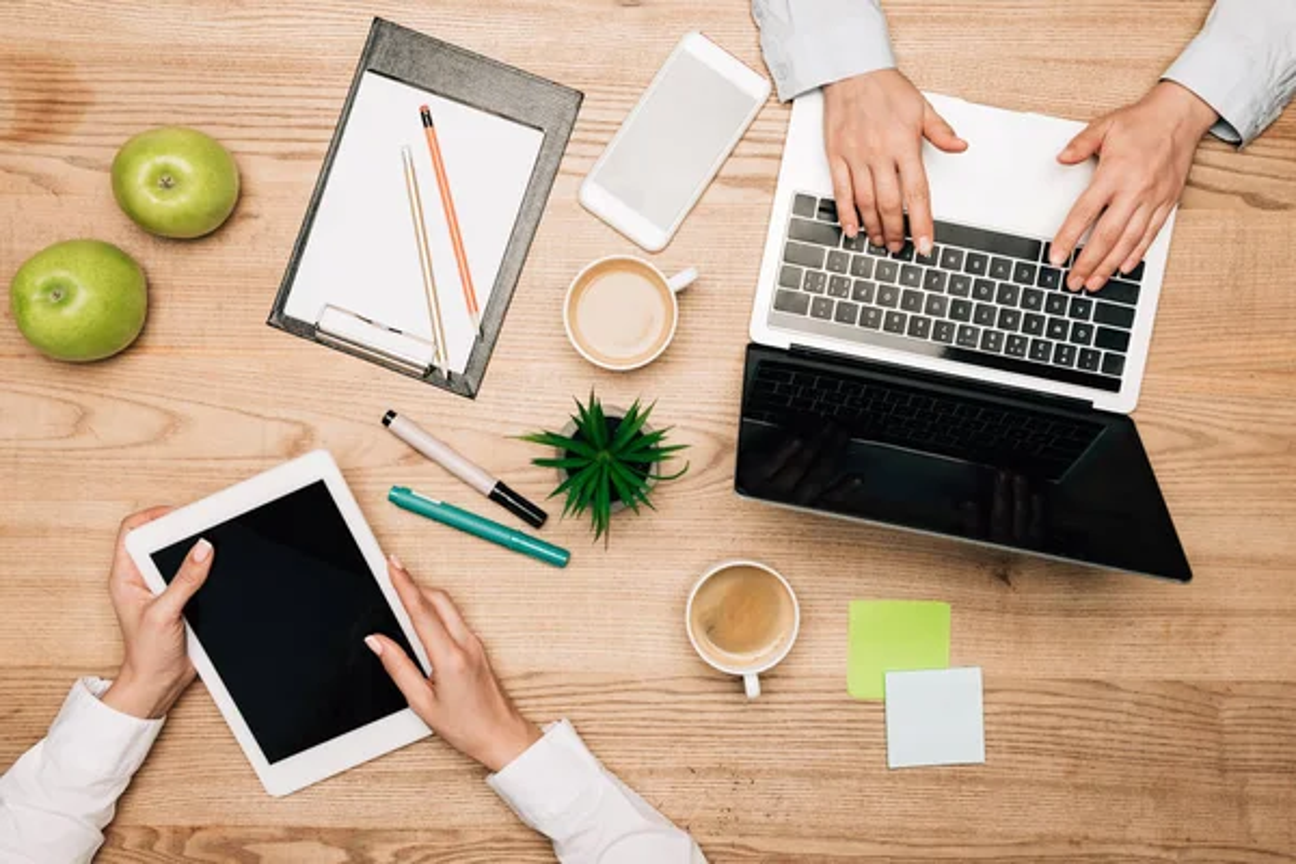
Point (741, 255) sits 1.2 meters from the camera.
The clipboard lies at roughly 1.2 meters from the camera.
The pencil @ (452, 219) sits 1.2 meters from the camera.
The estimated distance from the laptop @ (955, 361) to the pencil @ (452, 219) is 0.4 meters.
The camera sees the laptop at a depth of 1.2 meters.
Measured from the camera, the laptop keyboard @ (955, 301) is 1.2 meters away.
